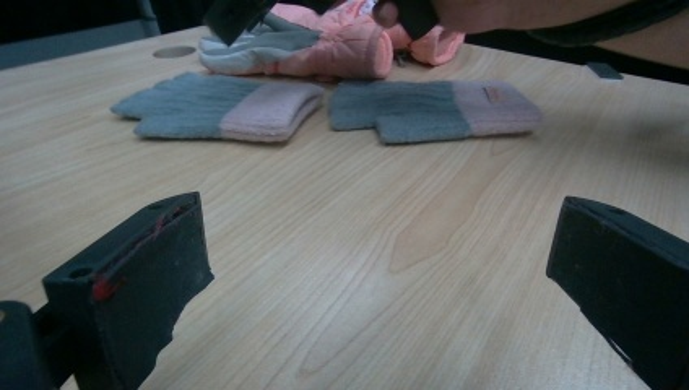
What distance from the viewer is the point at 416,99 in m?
0.289

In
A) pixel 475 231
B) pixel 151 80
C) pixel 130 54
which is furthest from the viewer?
pixel 130 54

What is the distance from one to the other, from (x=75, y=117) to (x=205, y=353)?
0.857 ft

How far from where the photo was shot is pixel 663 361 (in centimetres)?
6.3

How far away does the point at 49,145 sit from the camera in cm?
25.2

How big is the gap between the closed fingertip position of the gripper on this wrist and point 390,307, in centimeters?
5.3

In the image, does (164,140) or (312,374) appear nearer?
(312,374)

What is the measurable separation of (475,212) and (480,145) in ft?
0.250

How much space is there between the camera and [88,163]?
0.768ft

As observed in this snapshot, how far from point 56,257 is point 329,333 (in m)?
0.139

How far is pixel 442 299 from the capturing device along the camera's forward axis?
15.0 centimetres

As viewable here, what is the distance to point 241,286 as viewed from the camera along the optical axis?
15.5 centimetres

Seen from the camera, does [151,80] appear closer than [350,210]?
No

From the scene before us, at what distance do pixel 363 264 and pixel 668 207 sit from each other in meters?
0.179

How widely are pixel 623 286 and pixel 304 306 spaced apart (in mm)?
110

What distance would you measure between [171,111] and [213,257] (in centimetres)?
16.0

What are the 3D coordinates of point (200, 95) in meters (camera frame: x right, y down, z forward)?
(-0.120, -0.084, 0.294)

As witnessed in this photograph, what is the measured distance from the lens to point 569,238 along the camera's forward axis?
8.3 cm

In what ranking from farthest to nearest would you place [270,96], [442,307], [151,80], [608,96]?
[151,80] → [608,96] → [270,96] → [442,307]

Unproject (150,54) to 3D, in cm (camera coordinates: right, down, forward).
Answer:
(-23.2, -16.9, 41.9)

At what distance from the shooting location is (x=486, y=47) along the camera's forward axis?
1.426ft

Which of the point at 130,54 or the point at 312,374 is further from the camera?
the point at 130,54

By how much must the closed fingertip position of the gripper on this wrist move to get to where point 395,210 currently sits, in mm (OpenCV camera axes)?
(19, 1, 82)

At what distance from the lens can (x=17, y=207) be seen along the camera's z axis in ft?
0.650

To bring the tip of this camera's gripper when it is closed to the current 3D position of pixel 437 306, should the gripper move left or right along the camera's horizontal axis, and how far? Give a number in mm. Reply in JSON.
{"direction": "right", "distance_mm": 30}

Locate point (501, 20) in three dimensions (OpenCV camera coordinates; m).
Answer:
(0.100, -0.112, 0.224)

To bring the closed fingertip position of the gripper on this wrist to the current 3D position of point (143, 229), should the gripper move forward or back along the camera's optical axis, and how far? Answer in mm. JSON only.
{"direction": "back", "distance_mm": 44}
